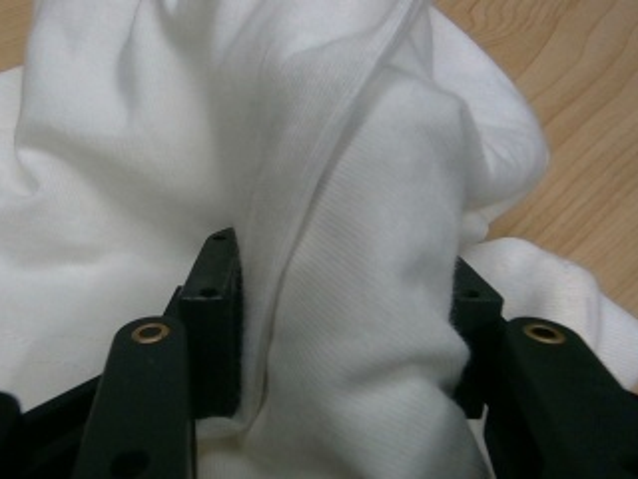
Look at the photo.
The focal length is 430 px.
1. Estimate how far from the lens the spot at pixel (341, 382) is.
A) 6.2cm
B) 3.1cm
A
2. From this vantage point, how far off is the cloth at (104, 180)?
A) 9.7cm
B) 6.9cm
A
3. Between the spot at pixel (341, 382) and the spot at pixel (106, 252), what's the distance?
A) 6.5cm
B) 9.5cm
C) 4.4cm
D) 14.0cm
A
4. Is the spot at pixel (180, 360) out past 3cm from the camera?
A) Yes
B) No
A
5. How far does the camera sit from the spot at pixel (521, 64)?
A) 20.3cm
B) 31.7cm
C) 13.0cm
A
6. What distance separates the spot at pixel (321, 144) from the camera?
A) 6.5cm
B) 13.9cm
A
